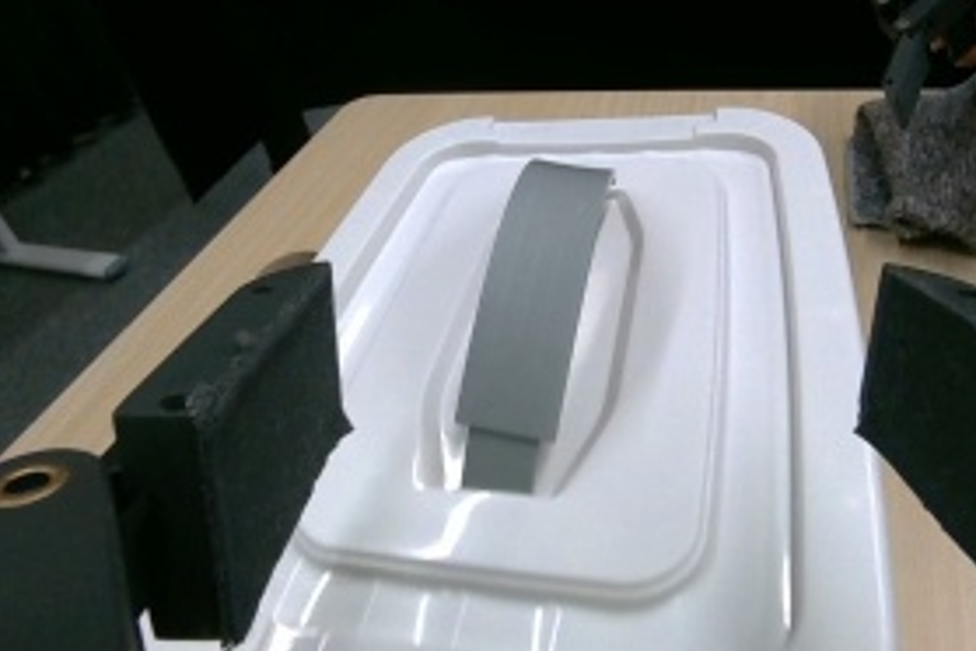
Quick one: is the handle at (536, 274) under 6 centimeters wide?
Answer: Yes
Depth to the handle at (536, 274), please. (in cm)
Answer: About 18.4 centimeters
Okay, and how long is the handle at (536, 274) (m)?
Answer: About 0.089 meters
